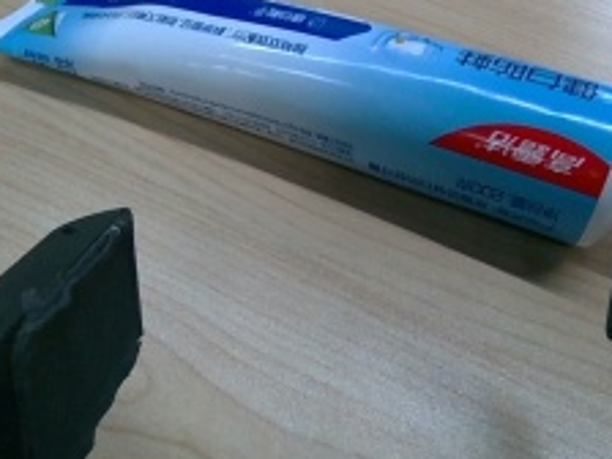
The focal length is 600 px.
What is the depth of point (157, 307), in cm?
14.1
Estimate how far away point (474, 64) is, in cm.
13.8
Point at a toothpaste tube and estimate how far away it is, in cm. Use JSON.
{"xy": [517, 140], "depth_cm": 13.0}
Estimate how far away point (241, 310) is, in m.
0.14
